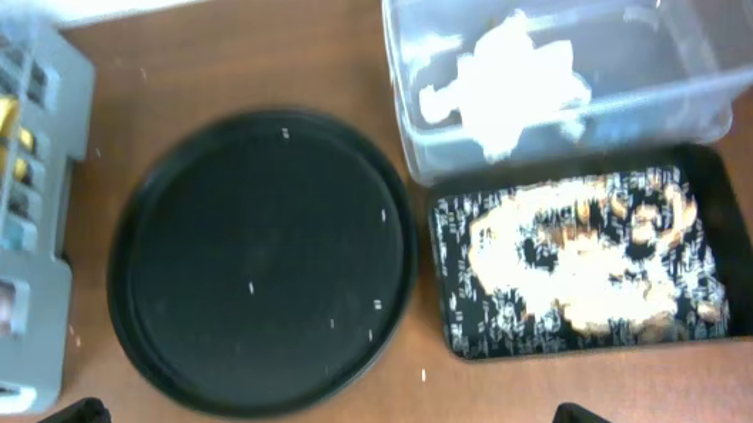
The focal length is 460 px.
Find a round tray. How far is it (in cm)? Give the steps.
Position in the image: (263, 258)
Edge pixels: (170, 396), (355, 132)
Size in the image = √((355 - 170)² + (396 - 132)²) = 322 px
Actual size ≈ 35.7 cm
Distance = focal length × actual size / size in the image = 460 × 35.7 / 322 = 51.0 cm
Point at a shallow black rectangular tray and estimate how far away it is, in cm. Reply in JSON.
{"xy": [696, 158], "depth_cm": 43.9}
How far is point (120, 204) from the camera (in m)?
0.599
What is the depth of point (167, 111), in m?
0.625
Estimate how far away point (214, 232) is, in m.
0.551
